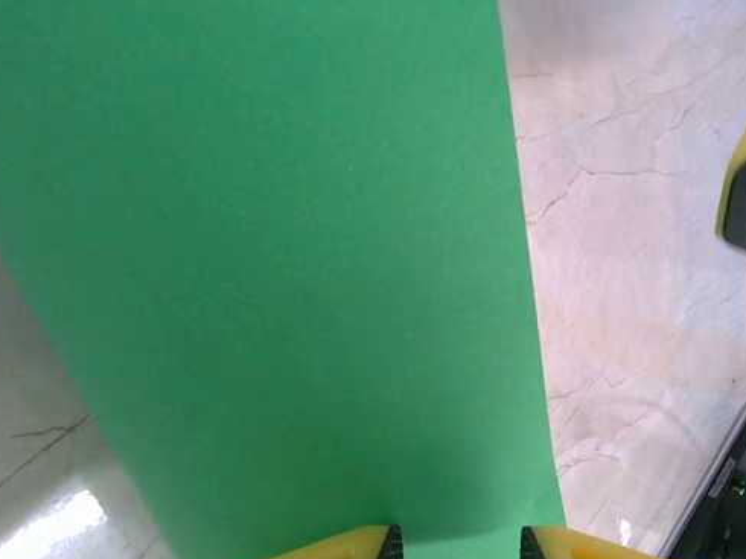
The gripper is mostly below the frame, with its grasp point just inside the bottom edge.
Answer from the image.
how far sideways is the green paper seen at (248, 200) from the tool tip
A) right: 3cm B) left: 3cm
B
Up-down offset from the TCP line to the green paper seen at (248, 200), per the wrist camera?
A) down: 5cm B) up: 5cm
B
how far forward must the claw go to be level with the green paper seen at (248, 200)
[centimeters] No need to be exact.
2cm
